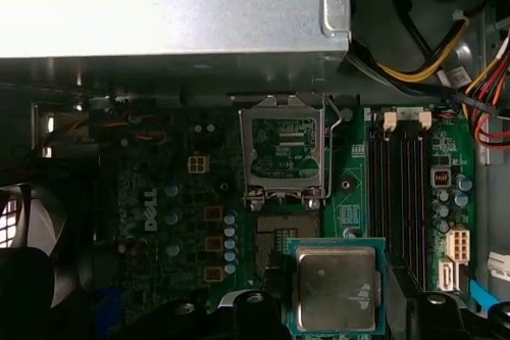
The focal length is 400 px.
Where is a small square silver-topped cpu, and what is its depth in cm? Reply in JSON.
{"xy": [339, 281], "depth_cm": 15.4}
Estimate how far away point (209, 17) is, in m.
0.110
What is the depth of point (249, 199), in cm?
24.7
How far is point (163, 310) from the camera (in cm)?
10.0
